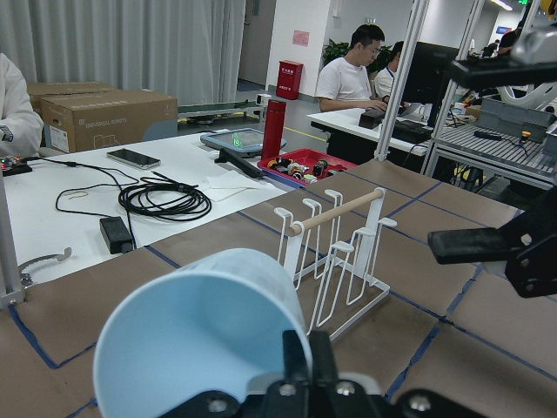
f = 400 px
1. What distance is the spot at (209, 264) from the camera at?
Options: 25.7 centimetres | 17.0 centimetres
17.0 centimetres
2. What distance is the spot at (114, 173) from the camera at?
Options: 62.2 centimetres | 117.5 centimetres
117.5 centimetres
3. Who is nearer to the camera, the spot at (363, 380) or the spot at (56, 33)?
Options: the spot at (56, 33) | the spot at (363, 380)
the spot at (363, 380)
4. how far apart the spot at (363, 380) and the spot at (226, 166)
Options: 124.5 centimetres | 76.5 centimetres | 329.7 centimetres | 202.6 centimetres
124.5 centimetres
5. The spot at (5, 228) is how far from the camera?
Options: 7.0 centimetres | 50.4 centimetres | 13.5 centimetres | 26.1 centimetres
50.4 centimetres
